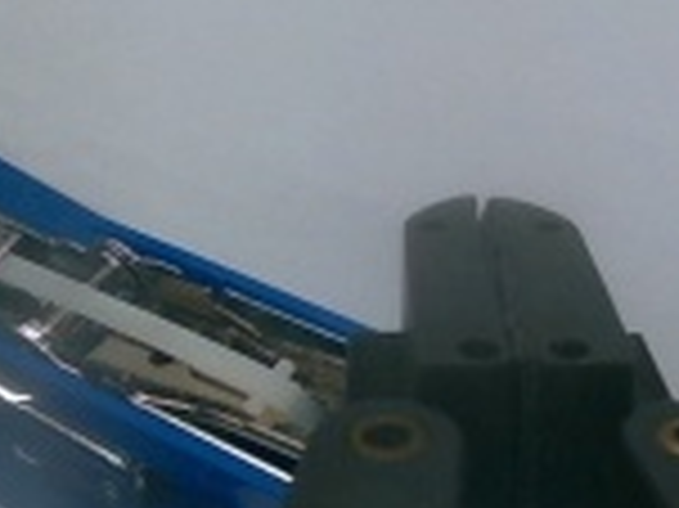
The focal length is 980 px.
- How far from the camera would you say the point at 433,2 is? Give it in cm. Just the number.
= 23.3
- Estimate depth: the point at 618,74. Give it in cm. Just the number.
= 21.4
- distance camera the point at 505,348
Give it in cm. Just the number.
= 7.8
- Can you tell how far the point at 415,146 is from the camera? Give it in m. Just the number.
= 0.198
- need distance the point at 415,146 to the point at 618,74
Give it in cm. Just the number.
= 5.3
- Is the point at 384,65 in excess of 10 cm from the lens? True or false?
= True.
